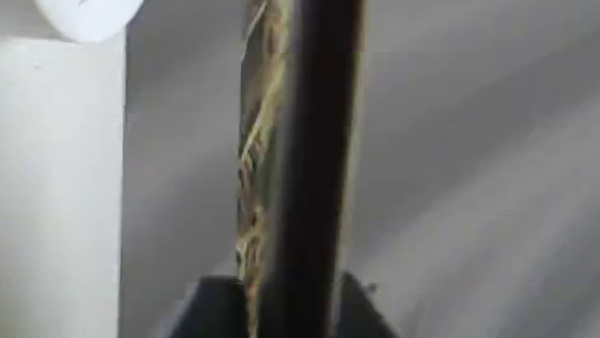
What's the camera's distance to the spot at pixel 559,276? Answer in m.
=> 1.32 m
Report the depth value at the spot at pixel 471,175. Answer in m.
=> 1.29 m
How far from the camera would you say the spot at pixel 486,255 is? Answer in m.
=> 1.32 m
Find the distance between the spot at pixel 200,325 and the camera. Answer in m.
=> 0.10 m
